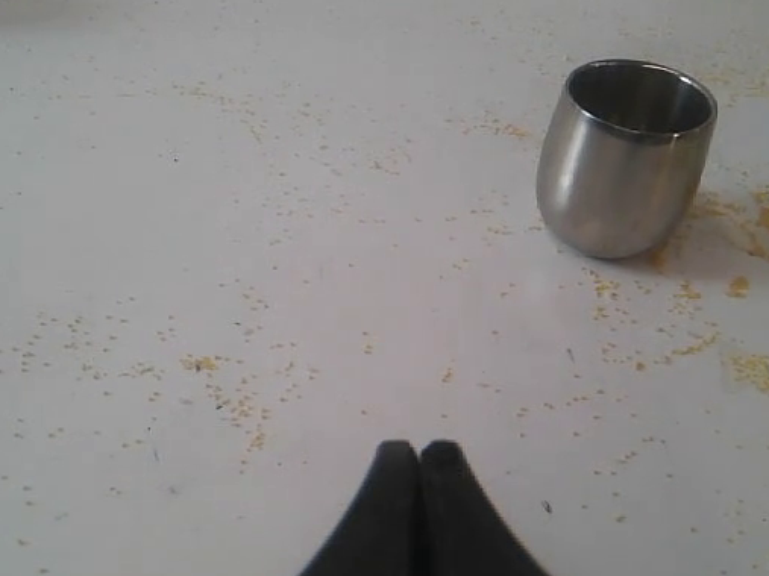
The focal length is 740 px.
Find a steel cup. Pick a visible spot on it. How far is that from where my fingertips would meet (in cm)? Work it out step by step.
Where the fingertips would meet: at (417, 495), depth ≈ 12.0 cm
Steel cup: at (624, 155), depth ≈ 31.2 cm
Forward = object depth − fingertip depth = 31.2 − 12.0 = 19.2 cm
Right of the fingertips ≈ 8.9 cm
Down from the fingertips ≈ -9.1 cm
Straight-line distance = √(forward² + right² + down²) = √(19.2² + 8.9² + (-9.1)²) = 23.0 cm
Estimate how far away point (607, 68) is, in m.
0.346
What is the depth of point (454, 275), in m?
0.345
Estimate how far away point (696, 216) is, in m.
0.391
